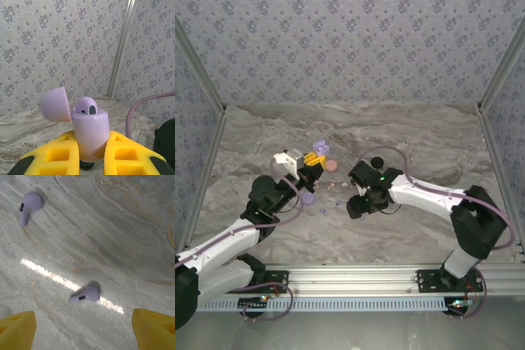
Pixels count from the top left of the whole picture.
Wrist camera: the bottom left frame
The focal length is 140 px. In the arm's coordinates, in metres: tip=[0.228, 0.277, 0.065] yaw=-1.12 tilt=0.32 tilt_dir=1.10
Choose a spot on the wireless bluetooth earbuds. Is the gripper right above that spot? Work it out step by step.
Wireless bluetooth earbuds: pixel (85, 294)
Going straight down, the gripper lands at: (92, 292)
Offset right in the picture ≈ -0.006 m
Offset up in the picture ≈ -0.001 m
Picture right, in the arm's axes = (cos(yaw), sin(yaw)) = (cos(-1.12), sin(-1.12)) = (0.436, -0.900)
Picture up, in the arm's axes = (-sin(yaw), cos(yaw)) = (0.900, 0.436)
Move = offset right × picture right + offset up × picture up = -0.006 × (0.436, -0.900) + (-0.001) × (0.900, 0.436) = (-0.004, 0.005) m
Target = tip + move = (0.228, 0.277) + (-0.004, 0.005) = (0.224, 0.282) m
Distance to move = √((-0.004)² + 0.005²) = 0.006 m
Lined up (within 0.02 m)? 0.006 < 0.02, so yes
